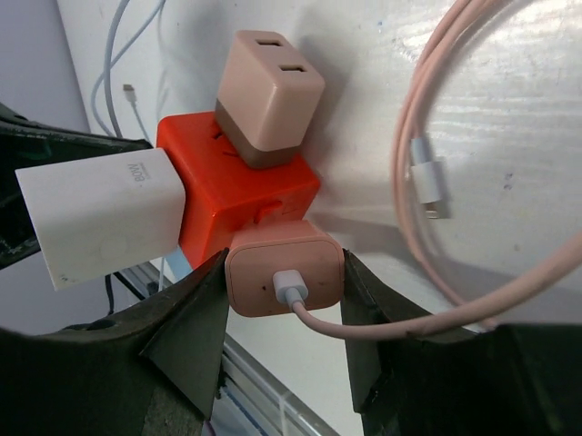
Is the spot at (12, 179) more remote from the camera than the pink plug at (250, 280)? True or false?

true

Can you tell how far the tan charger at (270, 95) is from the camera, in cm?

13.4 centimetres from the camera.

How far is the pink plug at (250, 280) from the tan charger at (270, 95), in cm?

Straight line: 6.9 centimetres.

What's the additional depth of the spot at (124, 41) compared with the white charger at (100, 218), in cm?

21.0 centimetres more distance.

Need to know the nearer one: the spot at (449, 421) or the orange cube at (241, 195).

The spot at (449, 421), it seems.

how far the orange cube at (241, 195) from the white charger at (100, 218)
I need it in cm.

That's roughly 5.4 centimetres.

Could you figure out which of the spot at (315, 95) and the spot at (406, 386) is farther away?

The spot at (315, 95) is the more distant one.

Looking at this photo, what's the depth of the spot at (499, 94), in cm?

10.5 centimetres from the camera.

